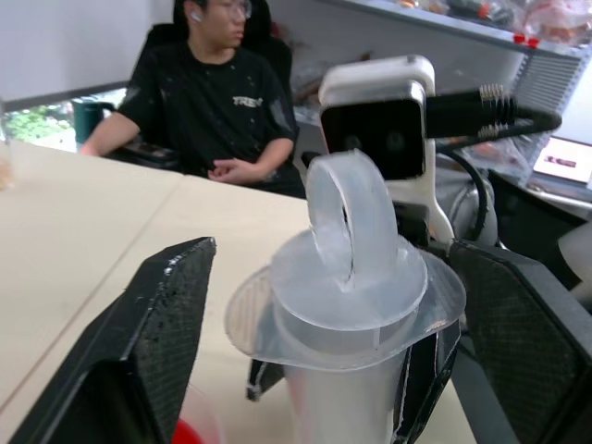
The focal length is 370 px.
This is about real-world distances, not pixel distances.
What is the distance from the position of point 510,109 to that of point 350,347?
114 mm

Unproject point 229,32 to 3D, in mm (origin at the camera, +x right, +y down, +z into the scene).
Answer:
(-179, -518, 974)

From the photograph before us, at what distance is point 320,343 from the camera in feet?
0.317

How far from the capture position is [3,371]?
278 mm

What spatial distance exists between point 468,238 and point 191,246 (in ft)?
0.717

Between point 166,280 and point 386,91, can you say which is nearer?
point 166,280

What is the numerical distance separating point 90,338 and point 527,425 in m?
0.081

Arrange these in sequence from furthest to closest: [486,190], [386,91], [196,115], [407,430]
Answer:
1. [196,115]
2. [486,190]
3. [386,91]
4. [407,430]

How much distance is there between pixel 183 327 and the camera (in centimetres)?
7.7

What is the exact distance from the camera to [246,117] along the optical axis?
1076 mm

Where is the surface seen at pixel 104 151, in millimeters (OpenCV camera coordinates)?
(-480, -184, 906)

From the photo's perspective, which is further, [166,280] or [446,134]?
[446,134]

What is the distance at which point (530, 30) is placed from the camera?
1.292m

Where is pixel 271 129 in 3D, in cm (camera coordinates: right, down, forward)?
(-7.7, -29.6, 112.9)

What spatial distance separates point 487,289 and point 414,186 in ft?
0.317

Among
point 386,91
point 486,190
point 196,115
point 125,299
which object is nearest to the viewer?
point 125,299

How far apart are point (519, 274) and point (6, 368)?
1.172ft

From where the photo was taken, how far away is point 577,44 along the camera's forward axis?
4.265 ft

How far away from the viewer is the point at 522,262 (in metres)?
0.076

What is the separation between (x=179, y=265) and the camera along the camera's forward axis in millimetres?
78

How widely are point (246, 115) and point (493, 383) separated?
1.074 meters

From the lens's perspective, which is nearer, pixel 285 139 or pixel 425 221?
pixel 425 221

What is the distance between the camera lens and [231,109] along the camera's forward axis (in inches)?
41.65
